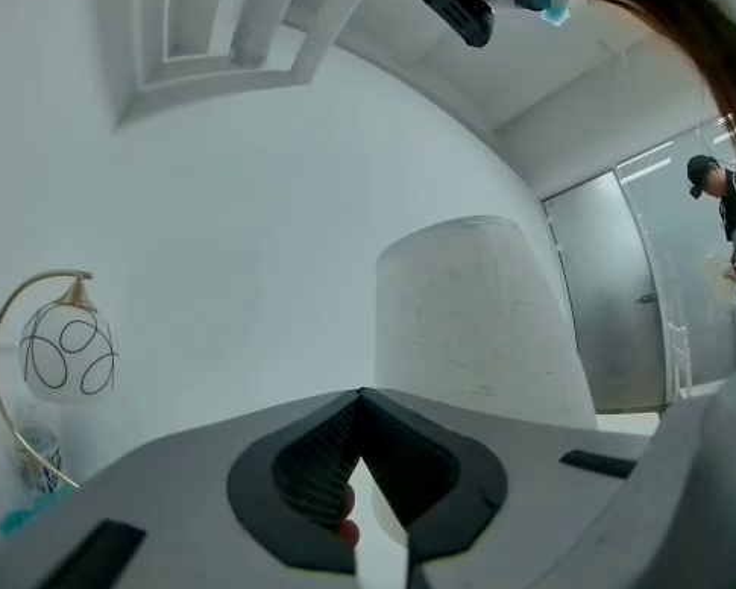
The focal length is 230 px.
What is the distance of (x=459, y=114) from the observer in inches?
73.32

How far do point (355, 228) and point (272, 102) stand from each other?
1.666ft

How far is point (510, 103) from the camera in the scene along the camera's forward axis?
198.8 centimetres

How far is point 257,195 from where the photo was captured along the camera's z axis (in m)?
0.50

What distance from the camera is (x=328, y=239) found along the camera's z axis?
0.59 m

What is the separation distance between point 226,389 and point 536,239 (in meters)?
2.39

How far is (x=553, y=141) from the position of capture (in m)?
1.95

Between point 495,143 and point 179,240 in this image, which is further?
point 495,143

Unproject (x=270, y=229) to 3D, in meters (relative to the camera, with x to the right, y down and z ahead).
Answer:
(-0.231, -0.152, 0.506)

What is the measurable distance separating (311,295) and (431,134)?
1144 millimetres

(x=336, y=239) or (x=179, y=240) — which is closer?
(x=179, y=240)

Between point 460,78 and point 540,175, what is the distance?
146.3cm

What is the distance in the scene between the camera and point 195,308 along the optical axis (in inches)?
15.31

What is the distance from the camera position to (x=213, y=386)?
1.257ft

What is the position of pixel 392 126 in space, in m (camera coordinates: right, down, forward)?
(0.112, -0.755, 0.878)

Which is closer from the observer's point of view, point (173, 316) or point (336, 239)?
point (173, 316)

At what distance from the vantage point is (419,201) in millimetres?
854
